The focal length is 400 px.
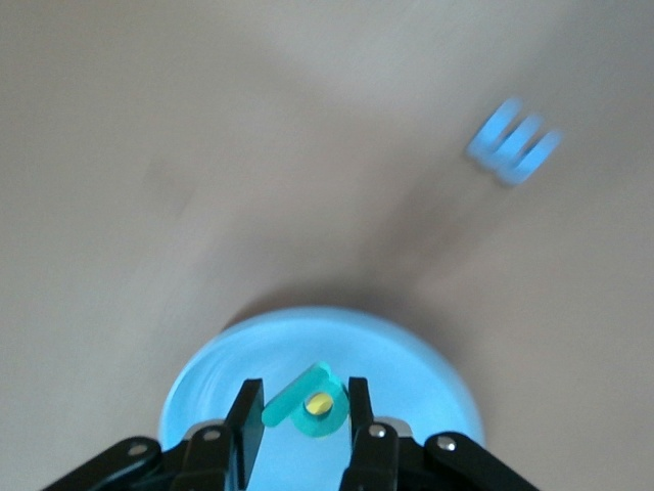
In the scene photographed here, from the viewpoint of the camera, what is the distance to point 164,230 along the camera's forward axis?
9.34 inches

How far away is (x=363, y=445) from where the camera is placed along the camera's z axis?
0.360 feet

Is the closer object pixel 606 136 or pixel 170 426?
pixel 606 136

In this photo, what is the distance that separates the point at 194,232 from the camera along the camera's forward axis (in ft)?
0.77

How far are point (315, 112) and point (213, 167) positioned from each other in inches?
2.59

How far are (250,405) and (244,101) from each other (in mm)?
156

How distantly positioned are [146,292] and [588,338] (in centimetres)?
27.0

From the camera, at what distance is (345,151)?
0.22 metres

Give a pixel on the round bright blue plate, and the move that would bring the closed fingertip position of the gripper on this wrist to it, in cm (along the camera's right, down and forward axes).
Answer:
(409, 353), offset (5.6, -0.3, 6.2)

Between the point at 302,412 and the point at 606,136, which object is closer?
the point at 302,412

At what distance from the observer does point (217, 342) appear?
22.7 centimetres

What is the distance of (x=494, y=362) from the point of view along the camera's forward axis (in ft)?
0.79

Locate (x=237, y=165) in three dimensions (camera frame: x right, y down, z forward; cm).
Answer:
(-5.2, -4.8, 22.4)

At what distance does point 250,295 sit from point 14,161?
0.16 metres

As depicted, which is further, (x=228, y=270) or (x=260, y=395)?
(x=228, y=270)

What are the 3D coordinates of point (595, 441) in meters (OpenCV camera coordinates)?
(0.168, 0.121, 0.249)

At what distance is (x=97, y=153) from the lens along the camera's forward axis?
22.8 cm

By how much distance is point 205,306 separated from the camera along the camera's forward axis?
0.814 feet
